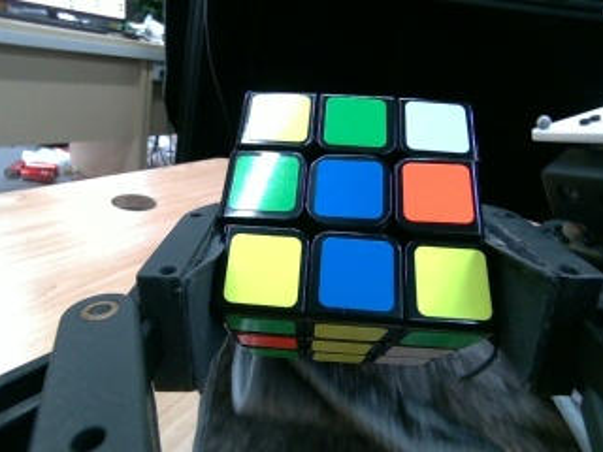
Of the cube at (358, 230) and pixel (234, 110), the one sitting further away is pixel (234, 110).
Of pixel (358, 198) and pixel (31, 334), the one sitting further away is pixel (31, 334).
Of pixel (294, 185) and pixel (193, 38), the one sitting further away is pixel (193, 38).
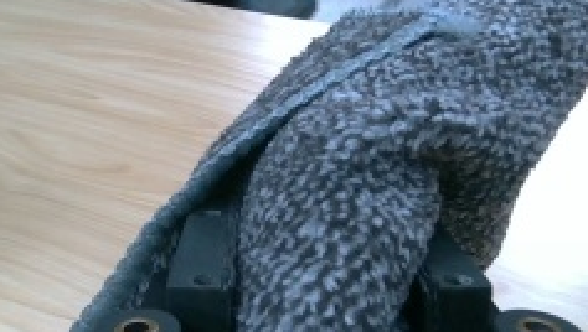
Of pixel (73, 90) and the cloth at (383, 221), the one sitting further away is pixel (73, 90).
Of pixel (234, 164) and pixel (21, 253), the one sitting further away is pixel (21, 253).
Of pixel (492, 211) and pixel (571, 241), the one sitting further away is pixel (571, 241).
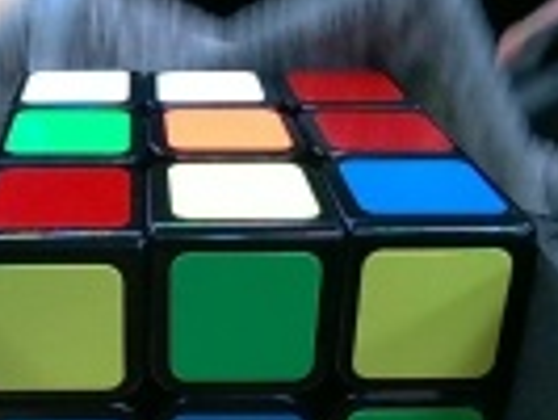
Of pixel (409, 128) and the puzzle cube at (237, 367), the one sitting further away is pixel (409, 128).
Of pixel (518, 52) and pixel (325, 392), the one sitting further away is pixel (518, 52).
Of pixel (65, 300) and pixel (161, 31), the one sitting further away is pixel (161, 31).
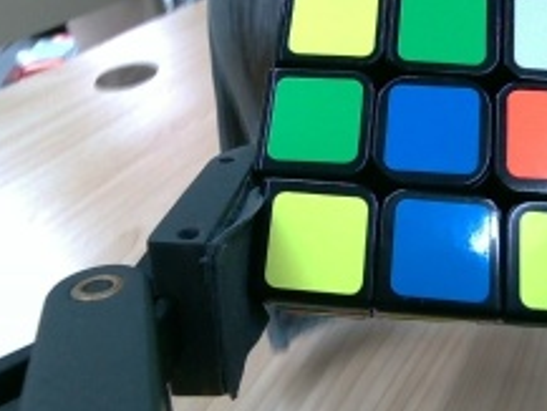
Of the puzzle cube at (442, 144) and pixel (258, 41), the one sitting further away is pixel (258, 41).
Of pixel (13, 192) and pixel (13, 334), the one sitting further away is pixel (13, 192).
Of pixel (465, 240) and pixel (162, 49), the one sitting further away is pixel (162, 49).
